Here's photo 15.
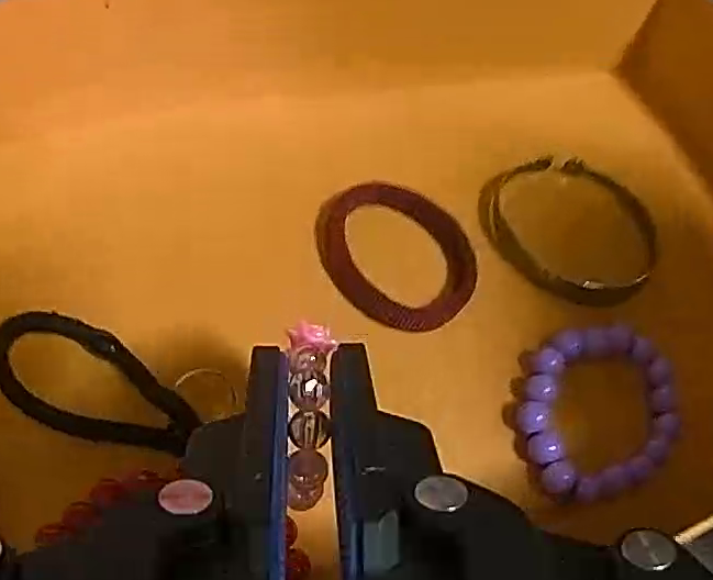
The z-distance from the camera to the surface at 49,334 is 179 mm.
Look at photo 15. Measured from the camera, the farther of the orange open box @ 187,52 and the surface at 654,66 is the surface at 654,66.
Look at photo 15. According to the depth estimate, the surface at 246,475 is 90 mm from the camera.
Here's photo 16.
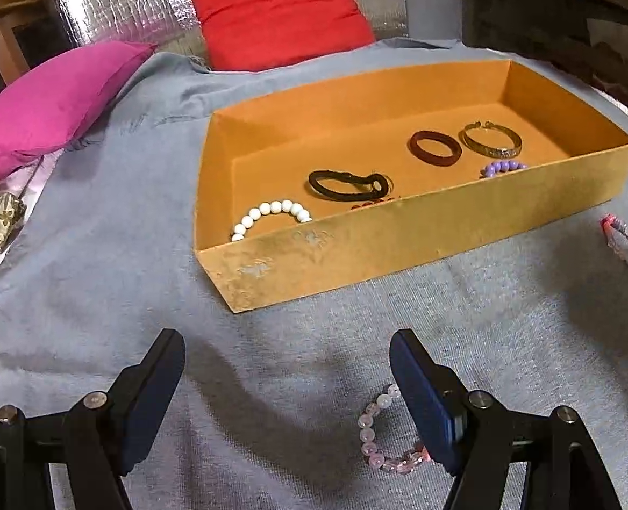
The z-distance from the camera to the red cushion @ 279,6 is 614 mm.
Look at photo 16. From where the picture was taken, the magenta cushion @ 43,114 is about 296 mm away.
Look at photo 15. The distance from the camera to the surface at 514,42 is 259 mm.
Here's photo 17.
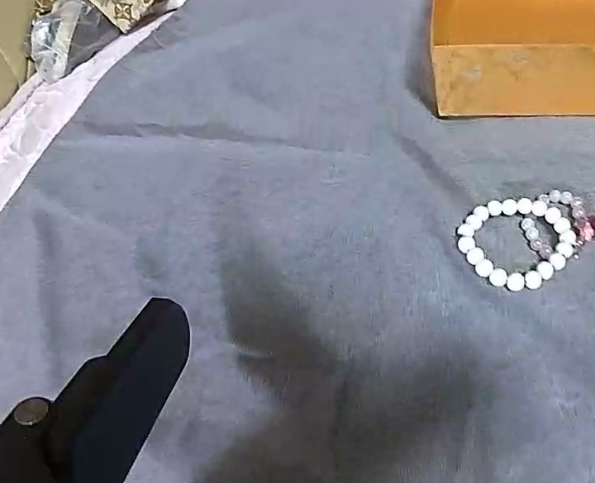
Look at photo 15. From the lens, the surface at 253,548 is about 80 mm away.
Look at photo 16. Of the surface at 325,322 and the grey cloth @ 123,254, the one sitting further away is the grey cloth @ 123,254.
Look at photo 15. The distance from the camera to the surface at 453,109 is 261 mm.
